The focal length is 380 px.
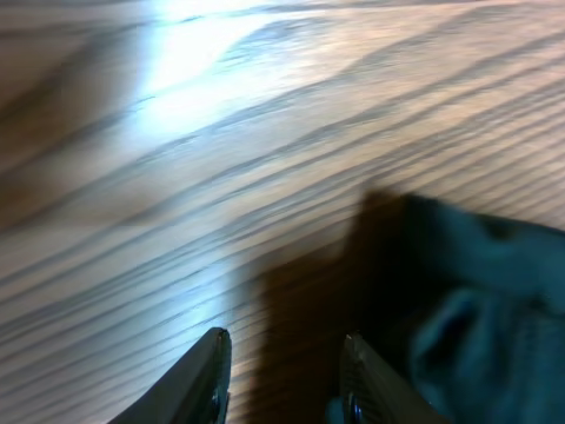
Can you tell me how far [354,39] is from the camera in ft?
0.405

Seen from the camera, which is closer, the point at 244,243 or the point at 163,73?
the point at 163,73

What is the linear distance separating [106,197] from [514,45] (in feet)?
0.535

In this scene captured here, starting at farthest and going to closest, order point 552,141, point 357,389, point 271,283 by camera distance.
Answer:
1. point 552,141
2. point 271,283
3. point 357,389

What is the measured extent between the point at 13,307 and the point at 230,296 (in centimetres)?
6.5

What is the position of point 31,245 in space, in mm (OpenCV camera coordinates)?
(-69, 9, 106)

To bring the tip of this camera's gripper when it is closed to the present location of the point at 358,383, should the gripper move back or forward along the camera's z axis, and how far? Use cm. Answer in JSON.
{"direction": "back", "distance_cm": 2.0}

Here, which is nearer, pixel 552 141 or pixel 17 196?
pixel 17 196

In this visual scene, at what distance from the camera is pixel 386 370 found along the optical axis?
7.1 centimetres

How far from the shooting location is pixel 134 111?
10.5 centimetres

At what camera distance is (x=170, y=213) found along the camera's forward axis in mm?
118

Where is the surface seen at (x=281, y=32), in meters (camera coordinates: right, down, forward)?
(0.000, -0.053, 0.113)

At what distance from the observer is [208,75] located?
0.359 ft

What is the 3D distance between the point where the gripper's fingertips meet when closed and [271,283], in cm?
4.9

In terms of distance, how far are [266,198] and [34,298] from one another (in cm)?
7.5

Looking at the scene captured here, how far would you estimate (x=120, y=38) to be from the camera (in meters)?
0.097

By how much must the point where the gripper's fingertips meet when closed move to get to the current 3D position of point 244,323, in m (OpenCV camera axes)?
(-0.015, 0.008, 0.049)

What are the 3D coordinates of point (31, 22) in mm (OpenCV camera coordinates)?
(-59, -44, 89)

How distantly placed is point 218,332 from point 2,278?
6.5cm

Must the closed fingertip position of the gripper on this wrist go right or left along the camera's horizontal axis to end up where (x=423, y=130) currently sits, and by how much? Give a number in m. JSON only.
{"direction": "right", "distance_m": 0.054}

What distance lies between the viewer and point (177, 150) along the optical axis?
113mm

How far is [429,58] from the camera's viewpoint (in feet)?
0.451

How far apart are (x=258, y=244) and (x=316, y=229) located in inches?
0.90

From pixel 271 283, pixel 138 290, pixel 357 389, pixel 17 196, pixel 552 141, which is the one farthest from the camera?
pixel 552 141

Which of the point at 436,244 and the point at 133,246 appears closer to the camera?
the point at 133,246

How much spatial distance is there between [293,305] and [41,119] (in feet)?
0.341

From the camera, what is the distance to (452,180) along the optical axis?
164mm
